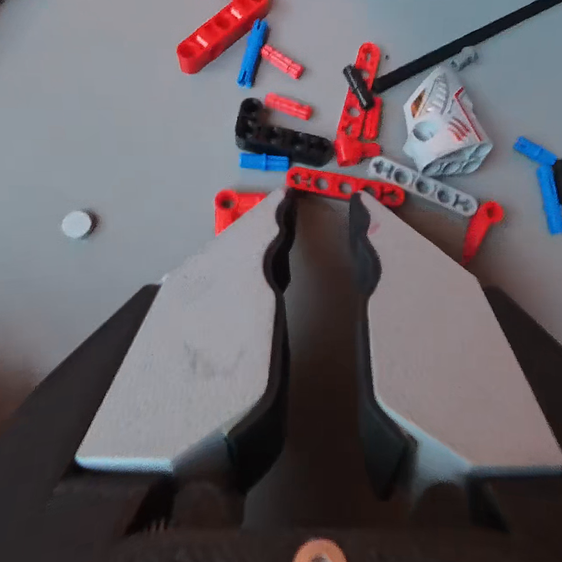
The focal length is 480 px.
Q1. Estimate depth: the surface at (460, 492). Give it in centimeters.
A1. 6 centimeters

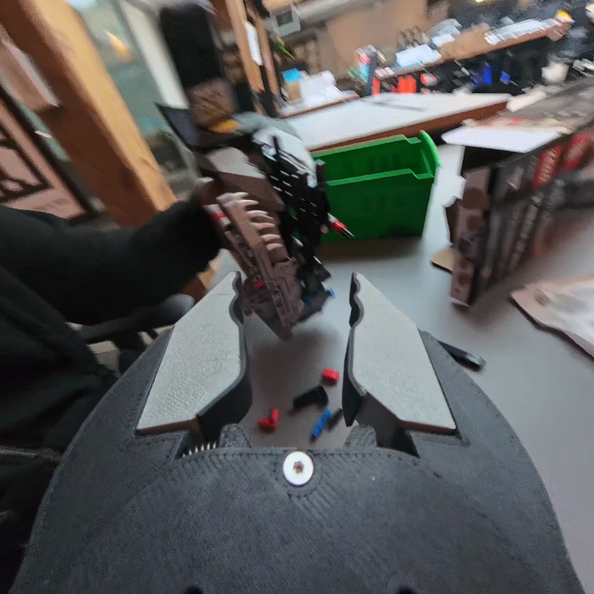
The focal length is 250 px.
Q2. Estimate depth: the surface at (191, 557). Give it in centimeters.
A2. 4 centimeters

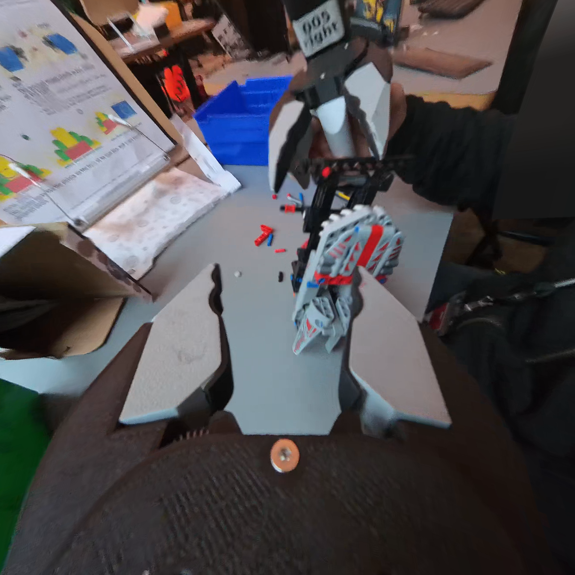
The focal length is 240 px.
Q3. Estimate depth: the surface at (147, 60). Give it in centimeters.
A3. 156 centimeters

